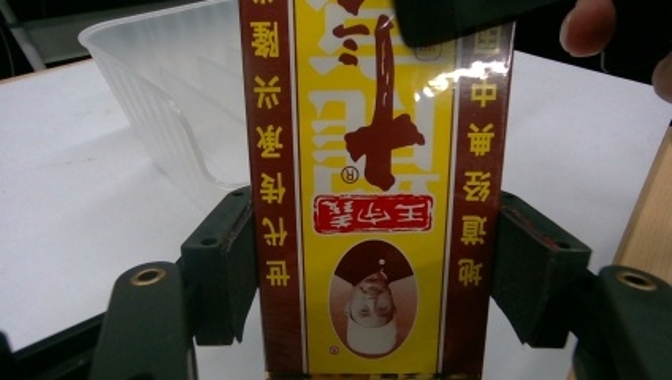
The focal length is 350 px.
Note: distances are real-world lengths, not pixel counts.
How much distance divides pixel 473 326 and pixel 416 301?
0.016 meters

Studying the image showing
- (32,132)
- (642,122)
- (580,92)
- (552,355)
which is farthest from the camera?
(580,92)

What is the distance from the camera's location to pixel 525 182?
0.258 metres

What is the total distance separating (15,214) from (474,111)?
10.93 inches

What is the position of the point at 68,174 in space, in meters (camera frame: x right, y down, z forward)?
(-0.193, -0.011, 0.247)

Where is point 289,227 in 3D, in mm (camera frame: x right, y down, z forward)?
(-11, 9, 84)

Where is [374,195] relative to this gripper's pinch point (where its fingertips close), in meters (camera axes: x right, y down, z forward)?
(-0.001, -0.006, -0.033)

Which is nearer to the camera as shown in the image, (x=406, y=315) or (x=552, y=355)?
(x=406, y=315)

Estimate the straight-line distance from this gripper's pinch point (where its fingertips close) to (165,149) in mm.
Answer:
144

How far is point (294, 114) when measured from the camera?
7.9 cm

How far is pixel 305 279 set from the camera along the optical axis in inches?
3.37

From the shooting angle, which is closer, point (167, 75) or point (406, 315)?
point (406, 315)

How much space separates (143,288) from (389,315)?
2.21 inches

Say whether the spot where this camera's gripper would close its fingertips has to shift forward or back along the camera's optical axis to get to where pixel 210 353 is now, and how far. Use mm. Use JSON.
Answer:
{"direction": "forward", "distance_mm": 48}

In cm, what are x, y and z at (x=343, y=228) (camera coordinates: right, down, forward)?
(0.2, 0.9, 8.3)

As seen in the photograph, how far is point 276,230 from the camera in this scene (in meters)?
0.084

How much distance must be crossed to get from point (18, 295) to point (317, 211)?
0.196 meters

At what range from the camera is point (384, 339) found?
8.8 centimetres

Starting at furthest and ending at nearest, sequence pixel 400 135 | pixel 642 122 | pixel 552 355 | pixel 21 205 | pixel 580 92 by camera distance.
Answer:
pixel 580 92, pixel 642 122, pixel 21 205, pixel 552 355, pixel 400 135

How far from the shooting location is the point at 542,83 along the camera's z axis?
0.382m

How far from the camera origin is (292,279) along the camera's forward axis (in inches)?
3.37

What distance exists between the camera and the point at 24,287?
0.182 meters

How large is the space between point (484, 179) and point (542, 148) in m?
0.256

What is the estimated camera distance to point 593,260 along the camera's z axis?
20.8 cm

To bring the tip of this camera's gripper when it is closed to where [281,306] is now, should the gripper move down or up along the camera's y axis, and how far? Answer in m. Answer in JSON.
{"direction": "down", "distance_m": 0.022}

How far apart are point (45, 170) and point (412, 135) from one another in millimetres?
288

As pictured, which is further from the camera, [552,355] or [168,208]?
[168,208]
